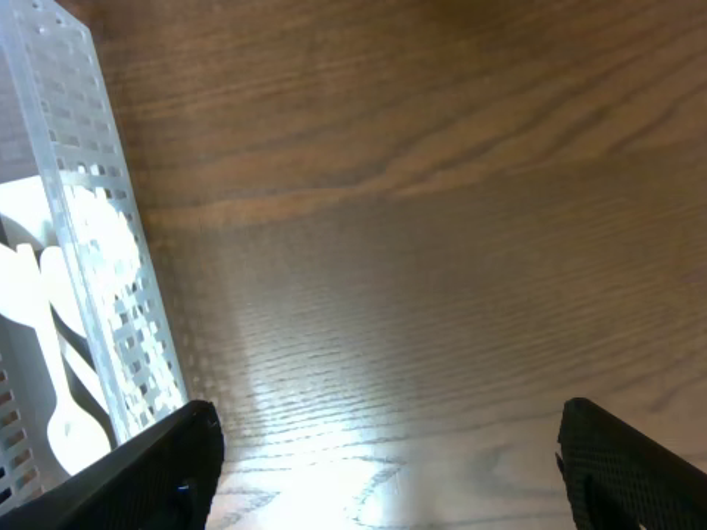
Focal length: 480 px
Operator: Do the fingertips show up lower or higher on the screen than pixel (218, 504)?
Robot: higher
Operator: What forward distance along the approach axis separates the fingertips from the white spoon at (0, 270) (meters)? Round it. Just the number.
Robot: 0.18
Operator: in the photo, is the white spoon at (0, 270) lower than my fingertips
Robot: no
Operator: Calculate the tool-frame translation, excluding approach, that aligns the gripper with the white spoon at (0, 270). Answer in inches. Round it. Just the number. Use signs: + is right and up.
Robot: -9, -2
